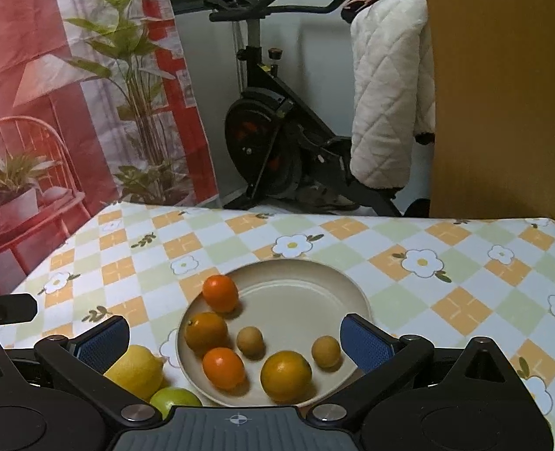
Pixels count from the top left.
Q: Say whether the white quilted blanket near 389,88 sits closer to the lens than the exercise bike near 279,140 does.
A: yes
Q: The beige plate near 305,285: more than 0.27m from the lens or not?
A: yes
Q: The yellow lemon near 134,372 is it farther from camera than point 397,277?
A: no
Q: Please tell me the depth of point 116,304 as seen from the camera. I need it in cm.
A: 39.6cm, roughly.
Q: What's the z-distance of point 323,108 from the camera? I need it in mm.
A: It's 1406mm away.
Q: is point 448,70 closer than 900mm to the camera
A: yes
